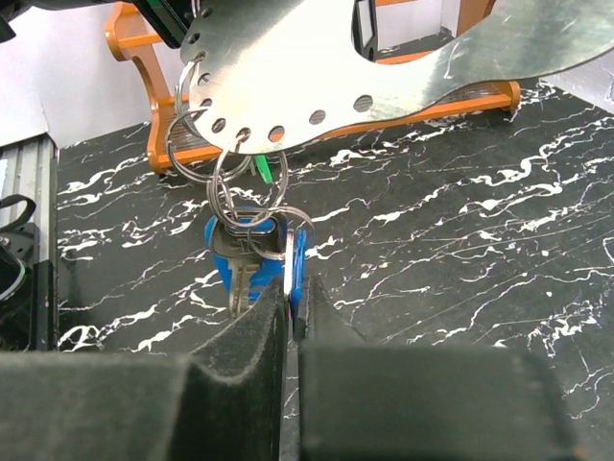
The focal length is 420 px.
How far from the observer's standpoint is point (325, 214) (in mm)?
460

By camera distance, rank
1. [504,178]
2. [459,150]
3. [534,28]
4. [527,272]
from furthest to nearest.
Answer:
[459,150] > [504,178] > [527,272] > [534,28]

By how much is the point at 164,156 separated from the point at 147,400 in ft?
1.787

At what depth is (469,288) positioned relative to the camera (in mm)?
369

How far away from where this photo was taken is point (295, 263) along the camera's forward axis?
0.396 feet

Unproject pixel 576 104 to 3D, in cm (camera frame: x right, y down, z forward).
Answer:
(37.0, -17.4, 55.9)

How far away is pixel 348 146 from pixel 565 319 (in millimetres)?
322

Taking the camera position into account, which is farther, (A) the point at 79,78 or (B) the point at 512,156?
(A) the point at 79,78

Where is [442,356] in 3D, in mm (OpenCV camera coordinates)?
(11, 10, 33)

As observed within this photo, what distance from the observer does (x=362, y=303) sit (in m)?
0.372

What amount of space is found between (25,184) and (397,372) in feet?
2.228

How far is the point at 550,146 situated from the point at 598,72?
0.163 metres

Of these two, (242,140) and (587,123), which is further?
(587,123)

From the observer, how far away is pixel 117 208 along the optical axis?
513 mm

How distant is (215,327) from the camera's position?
373mm

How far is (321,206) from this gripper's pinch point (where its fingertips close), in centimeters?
32.4

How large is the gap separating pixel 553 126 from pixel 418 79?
553 millimetres

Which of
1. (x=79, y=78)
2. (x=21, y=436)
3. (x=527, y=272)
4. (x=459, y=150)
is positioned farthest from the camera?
(x=79, y=78)

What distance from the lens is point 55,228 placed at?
1.658 feet

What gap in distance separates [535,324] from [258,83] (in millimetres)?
332

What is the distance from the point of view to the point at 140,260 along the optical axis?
17.53 inches

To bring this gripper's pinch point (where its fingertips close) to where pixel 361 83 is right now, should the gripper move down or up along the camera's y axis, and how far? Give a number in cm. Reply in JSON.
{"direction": "up", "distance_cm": 4.8}

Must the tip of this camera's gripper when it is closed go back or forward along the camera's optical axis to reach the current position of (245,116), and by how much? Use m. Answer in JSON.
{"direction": "back", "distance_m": 0.055}

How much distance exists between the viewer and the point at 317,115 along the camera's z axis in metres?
0.085

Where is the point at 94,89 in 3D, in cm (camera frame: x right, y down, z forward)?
(-32.6, -21.6, 64.6)

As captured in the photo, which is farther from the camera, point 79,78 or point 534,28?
point 79,78

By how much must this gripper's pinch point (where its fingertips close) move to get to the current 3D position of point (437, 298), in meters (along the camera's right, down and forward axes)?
(0.121, 0.041, 0.217)
